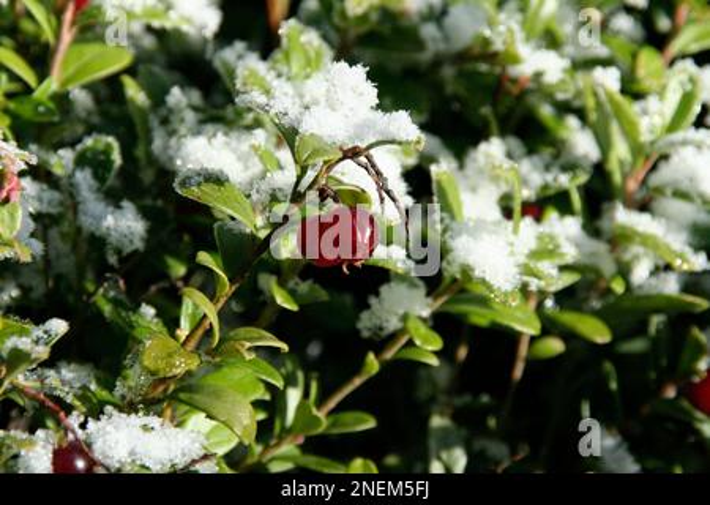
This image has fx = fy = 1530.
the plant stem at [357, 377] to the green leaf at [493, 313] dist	1.7 cm
